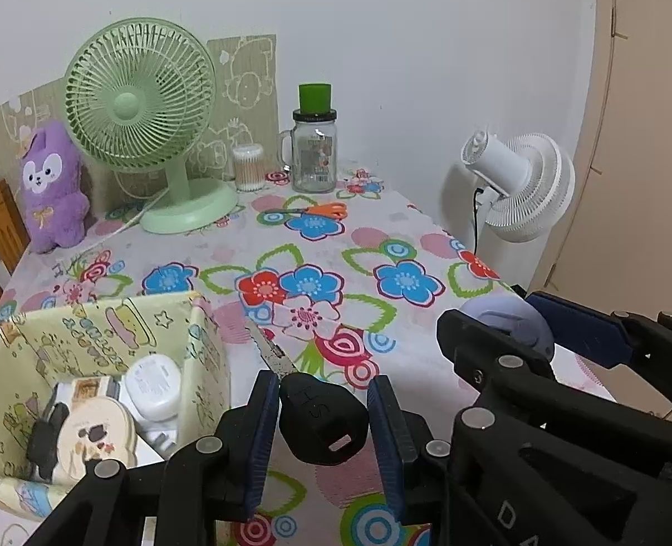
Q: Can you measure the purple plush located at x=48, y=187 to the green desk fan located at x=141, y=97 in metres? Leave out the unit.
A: 0.263
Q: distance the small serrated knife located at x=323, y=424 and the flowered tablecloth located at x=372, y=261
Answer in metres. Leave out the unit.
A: 0.333
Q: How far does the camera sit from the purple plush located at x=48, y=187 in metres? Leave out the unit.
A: 0.400
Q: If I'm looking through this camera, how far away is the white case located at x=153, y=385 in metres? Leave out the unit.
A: 0.206
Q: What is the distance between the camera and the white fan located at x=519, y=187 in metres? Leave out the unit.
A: 0.704
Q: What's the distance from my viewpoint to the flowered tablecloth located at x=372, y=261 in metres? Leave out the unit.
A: 0.427
